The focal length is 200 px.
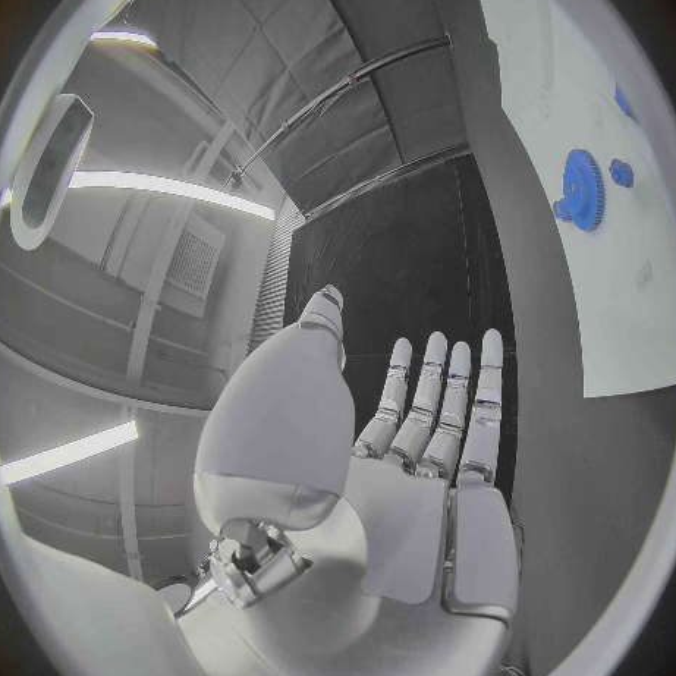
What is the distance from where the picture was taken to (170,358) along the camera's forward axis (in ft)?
5.173

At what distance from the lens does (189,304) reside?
69.60 inches

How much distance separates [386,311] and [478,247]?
487 mm

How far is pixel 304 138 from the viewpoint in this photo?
98.4 centimetres

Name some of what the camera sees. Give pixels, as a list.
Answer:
- gear (579, 188)

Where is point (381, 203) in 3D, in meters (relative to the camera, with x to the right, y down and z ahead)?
(0.244, -0.607, 1.018)

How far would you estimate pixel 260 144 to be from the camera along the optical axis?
1.050 m

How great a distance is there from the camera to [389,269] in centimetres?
95.6

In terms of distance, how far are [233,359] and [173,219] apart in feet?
4.619

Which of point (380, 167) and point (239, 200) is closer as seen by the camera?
point (380, 167)

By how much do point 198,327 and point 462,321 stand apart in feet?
7.405

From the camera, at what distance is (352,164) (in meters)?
1.064

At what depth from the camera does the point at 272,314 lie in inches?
64.07

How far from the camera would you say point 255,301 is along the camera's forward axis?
6.541ft

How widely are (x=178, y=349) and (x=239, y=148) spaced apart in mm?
2200

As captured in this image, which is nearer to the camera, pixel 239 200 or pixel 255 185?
pixel 239 200

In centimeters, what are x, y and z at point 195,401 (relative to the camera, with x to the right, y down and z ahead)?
(-136.1, 47.7, 160.6)

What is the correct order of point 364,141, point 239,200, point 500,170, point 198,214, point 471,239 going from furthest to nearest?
point 198,214
point 239,200
point 364,141
point 471,239
point 500,170
